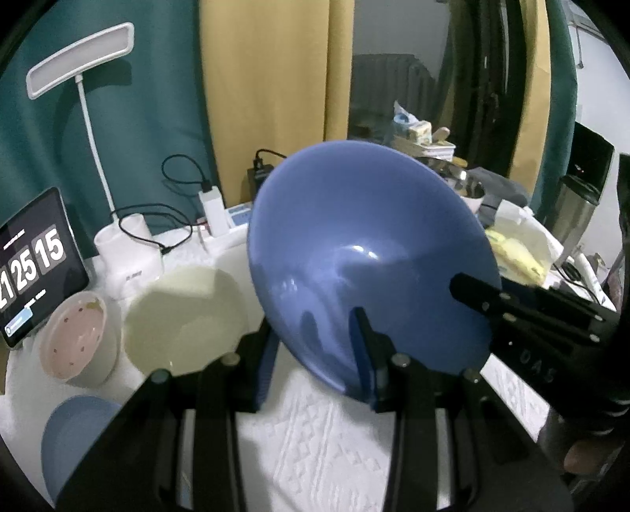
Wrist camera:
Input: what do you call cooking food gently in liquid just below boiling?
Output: simmering
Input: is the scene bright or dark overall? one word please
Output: bright
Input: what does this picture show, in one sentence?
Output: a black two-fingered gripper holds a blue bowl above a white-covered table with other dishes, a lamp and curtains behind it.
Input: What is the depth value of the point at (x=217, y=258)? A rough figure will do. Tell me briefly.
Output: The distance between the lens and the point at (x=217, y=258) is 319 millimetres.
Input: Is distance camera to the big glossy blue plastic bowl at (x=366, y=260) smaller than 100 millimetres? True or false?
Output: False.
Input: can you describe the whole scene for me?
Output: a black gripper is holding a shiny blue bowl over a table with a white covering. other dishes, a white lamp and a screen showing a clock sit on the left, with more clutter over on the right. teal and yellow curtains hang behind it all.
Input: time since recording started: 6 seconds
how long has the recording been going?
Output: 6 seconds
